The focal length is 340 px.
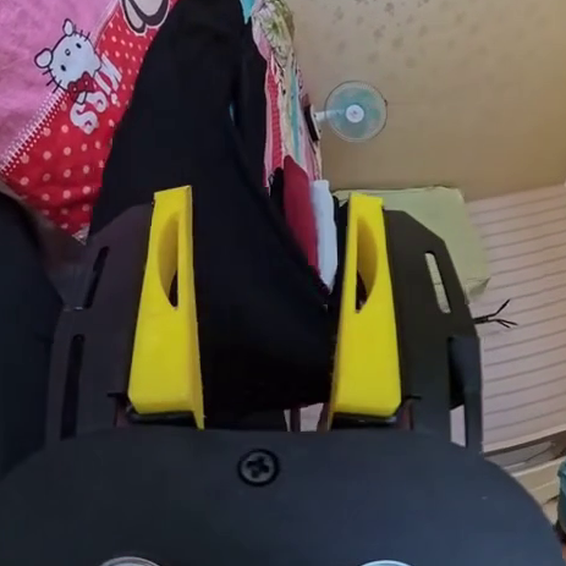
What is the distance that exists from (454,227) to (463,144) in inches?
29.66

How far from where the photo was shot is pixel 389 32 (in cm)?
158.8

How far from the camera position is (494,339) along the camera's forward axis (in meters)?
2.69

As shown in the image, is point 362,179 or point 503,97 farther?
point 362,179

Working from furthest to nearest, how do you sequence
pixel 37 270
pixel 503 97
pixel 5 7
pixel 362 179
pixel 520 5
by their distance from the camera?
1. pixel 362 179
2. pixel 503 97
3. pixel 520 5
4. pixel 37 270
5. pixel 5 7

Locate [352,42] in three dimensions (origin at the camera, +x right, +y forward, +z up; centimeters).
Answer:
(42.8, 166.0, 138.6)

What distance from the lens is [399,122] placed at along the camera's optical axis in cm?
225.4

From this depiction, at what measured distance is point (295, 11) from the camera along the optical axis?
58.34 inches

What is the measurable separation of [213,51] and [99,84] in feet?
1.25

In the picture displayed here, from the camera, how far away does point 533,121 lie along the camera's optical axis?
2.13 m

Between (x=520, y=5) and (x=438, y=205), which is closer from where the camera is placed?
(x=520, y=5)

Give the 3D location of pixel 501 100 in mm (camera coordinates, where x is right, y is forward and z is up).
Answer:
(1649, 1992, 1245)

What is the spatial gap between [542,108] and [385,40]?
4.857 ft

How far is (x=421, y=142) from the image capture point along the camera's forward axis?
7.961 feet

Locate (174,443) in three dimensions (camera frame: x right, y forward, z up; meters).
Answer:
(-0.018, 0.057, -0.029)

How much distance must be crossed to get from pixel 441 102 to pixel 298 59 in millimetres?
1096

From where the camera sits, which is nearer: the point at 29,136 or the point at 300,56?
the point at 29,136

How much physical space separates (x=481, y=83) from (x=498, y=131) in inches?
21.84

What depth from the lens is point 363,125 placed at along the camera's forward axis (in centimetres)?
188.8

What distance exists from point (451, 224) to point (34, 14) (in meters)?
3.20

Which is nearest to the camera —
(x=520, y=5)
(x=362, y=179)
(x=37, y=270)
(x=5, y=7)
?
(x=5, y=7)

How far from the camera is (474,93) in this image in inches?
77.04

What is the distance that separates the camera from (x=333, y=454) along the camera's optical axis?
0.187 ft
